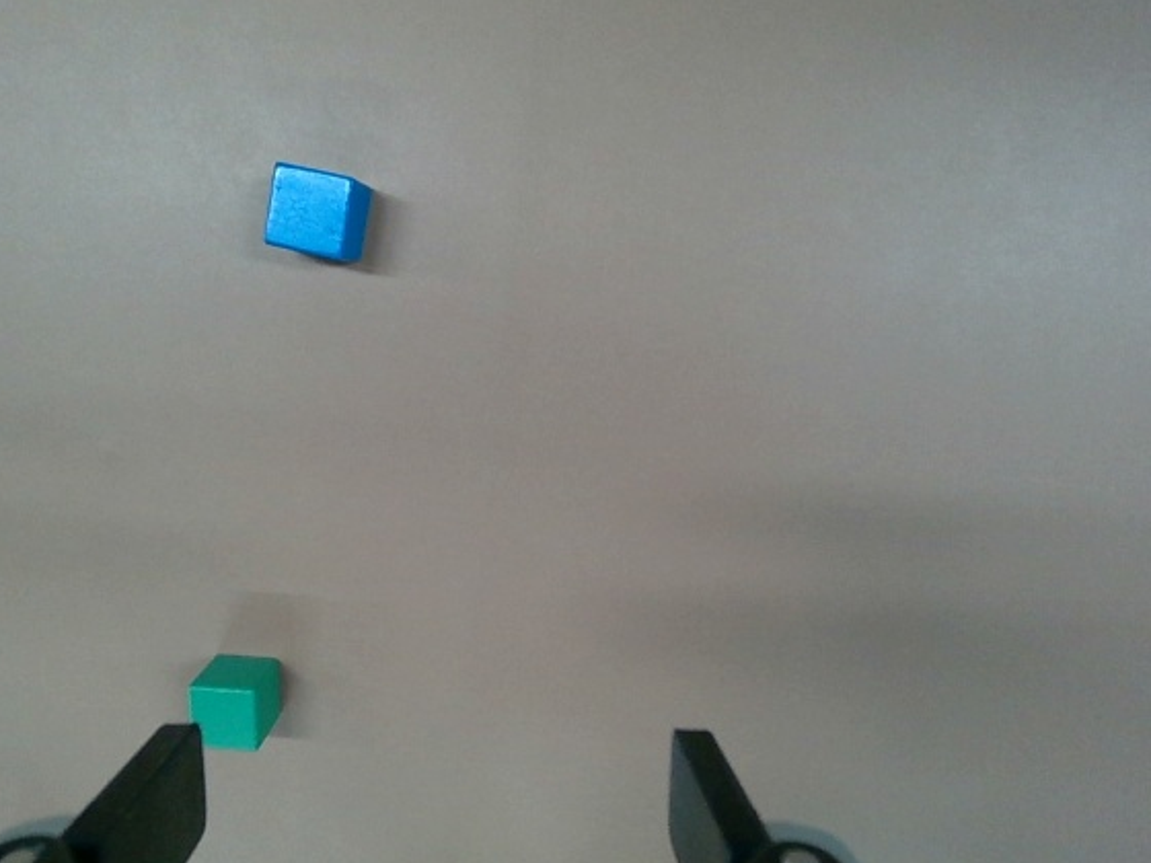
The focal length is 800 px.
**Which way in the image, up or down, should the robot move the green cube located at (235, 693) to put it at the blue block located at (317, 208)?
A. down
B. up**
B

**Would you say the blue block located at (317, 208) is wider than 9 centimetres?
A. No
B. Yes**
A

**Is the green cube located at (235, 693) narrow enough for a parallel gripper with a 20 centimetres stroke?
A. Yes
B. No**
A

